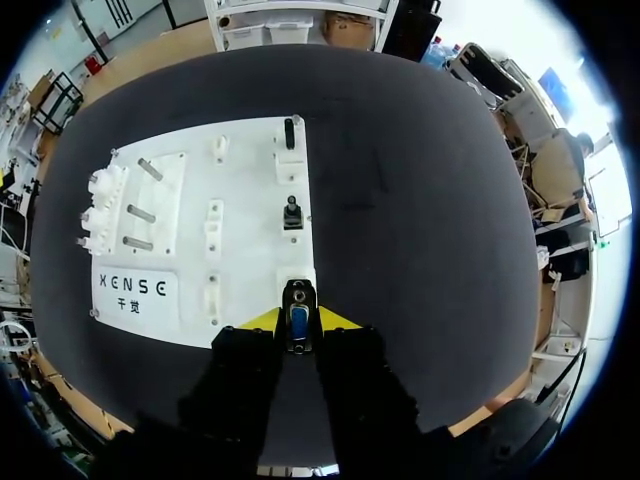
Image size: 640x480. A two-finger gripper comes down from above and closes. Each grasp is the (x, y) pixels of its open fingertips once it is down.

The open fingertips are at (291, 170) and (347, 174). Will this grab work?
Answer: No

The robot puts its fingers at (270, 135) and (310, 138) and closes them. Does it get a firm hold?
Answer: Yes

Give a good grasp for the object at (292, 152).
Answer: [[262, 142], [316, 144]]

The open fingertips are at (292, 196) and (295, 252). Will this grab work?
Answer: Yes

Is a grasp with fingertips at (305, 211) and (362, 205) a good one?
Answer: No

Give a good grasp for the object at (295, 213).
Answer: [[264, 225], [319, 219]]

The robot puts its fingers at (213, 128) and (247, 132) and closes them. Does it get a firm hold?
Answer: No

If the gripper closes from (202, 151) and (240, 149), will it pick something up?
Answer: Yes

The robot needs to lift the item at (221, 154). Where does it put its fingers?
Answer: [[208, 148], [235, 146]]

